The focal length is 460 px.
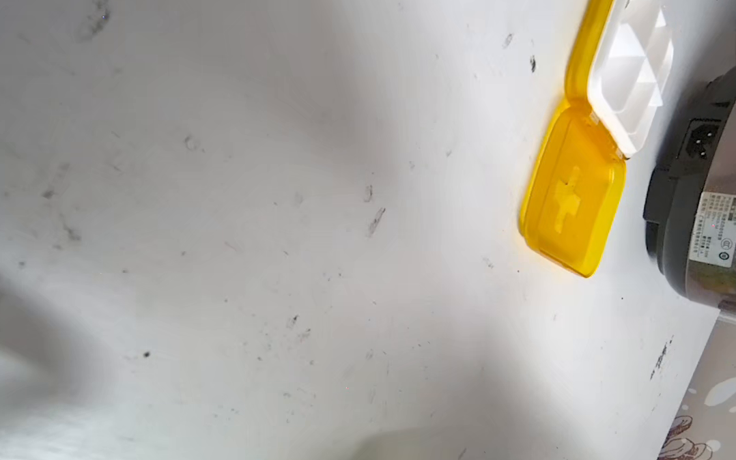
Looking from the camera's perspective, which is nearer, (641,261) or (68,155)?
(68,155)

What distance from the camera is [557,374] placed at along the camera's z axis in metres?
0.330

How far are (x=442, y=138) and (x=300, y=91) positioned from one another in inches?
2.69

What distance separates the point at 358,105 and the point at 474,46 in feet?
0.203

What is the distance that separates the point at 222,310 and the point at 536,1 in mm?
177

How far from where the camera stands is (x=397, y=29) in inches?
6.08

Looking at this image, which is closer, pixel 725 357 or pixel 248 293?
pixel 248 293

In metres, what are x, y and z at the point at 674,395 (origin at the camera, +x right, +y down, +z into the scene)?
(0.464, 0.238, 0.696)

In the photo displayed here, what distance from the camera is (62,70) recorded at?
0.093 m

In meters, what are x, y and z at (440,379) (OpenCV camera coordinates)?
(0.035, 0.068, 0.219)

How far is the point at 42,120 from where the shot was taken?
0.092m

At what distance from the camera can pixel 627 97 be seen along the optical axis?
25.4 centimetres

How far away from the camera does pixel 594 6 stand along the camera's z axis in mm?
238

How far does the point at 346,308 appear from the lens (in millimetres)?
163

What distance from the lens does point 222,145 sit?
0.120 metres

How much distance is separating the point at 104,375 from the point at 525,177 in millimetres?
198

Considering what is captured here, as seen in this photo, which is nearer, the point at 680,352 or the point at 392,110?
the point at 392,110

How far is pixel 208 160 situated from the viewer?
4.63 inches

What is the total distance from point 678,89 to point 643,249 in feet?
0.397

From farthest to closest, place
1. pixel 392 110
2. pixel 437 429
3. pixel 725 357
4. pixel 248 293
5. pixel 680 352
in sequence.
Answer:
pixel 725 357, pixel 680 352, pixel 437 429, pixel 392 110, pixel 248 293

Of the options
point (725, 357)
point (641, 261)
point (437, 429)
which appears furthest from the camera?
point (725, 357)

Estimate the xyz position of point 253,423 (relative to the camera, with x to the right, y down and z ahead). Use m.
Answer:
(-0.037, 0.059, 0.144)

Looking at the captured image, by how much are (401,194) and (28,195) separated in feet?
0.372
